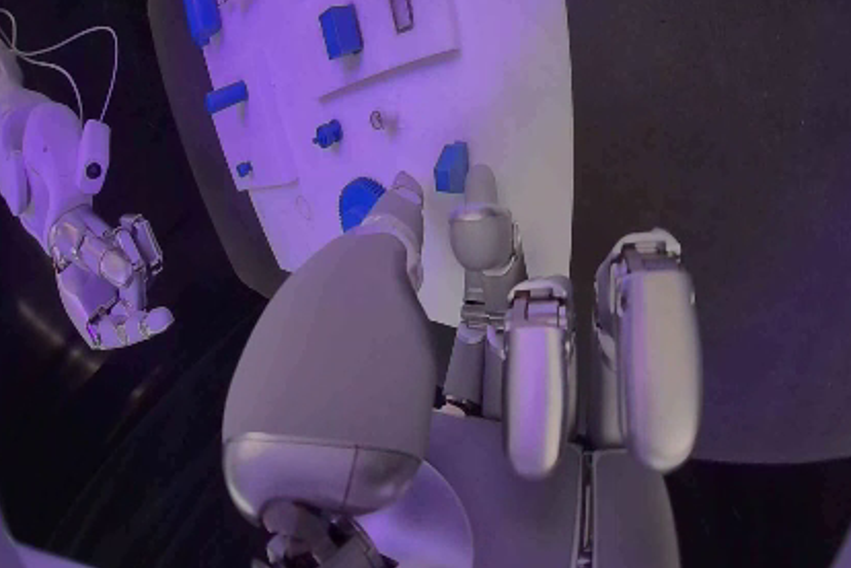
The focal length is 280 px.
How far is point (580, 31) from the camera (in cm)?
10.0
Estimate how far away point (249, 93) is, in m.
0.215
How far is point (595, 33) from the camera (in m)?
0.098
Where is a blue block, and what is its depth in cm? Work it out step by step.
Position in the image: (342, 36)
Opposite edges: (335, 6), (346, 54)
Size in the image = √((346 − 335)² + (54 − 6)²) = 49 px
Actual size ≈ 2.4 cm
Depth = focal length × actual size / size in the image = 280 × 2.4 / 49 = 13.7 cm
